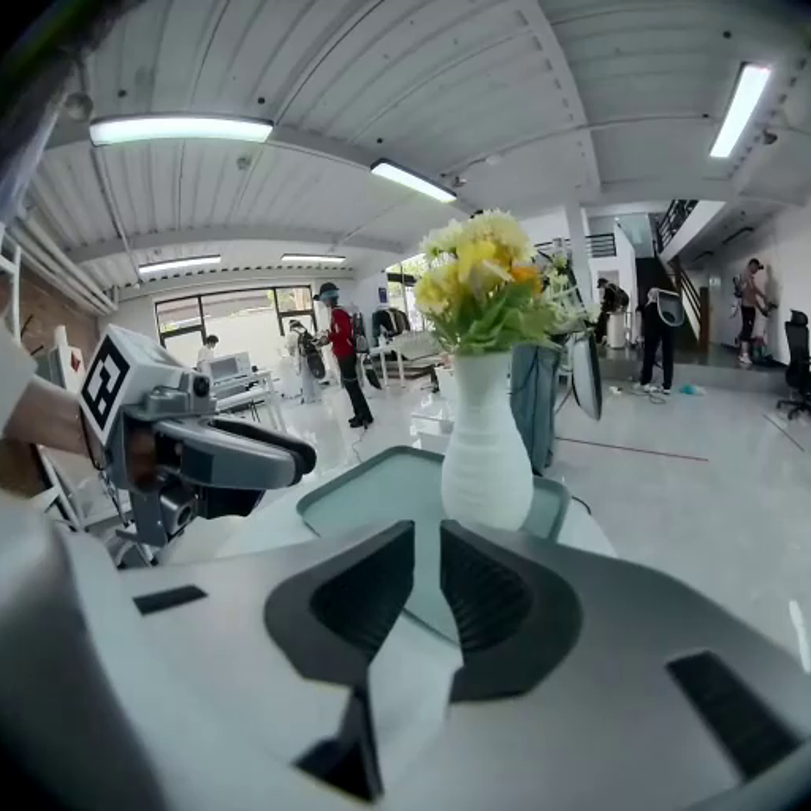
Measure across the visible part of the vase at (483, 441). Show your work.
Real span: about 7.2 cm
Opposite edges: (449, 441), (521, 441)
Span in pixels = 521 - 449 = 72 px
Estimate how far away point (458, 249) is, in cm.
19.4
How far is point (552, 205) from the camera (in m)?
2.58
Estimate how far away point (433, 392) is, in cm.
345.2
